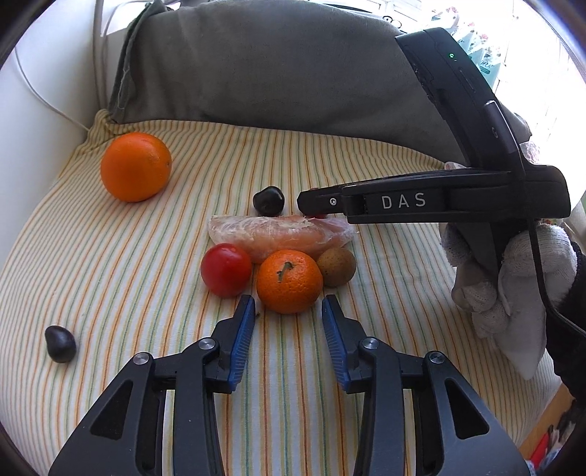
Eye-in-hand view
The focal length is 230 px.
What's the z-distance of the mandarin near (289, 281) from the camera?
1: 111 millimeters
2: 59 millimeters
1
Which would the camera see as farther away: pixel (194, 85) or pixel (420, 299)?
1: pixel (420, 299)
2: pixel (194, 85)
2
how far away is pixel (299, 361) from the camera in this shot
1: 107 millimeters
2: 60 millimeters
1
